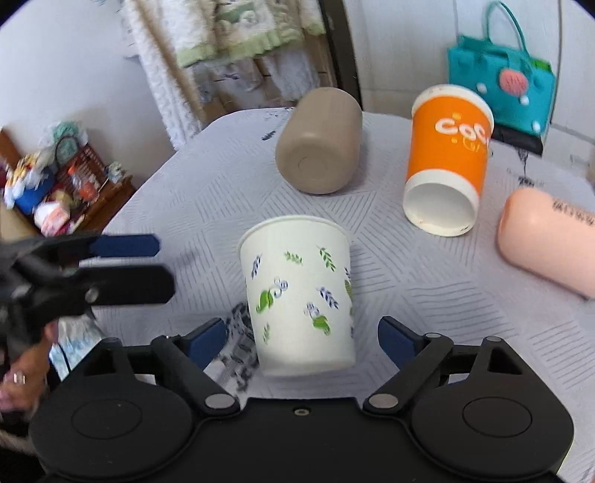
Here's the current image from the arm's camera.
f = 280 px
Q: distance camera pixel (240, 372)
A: 17.2 centimeters.
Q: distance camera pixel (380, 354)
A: 15.9 centimeters.
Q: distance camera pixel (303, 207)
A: 24.9 centimeters.
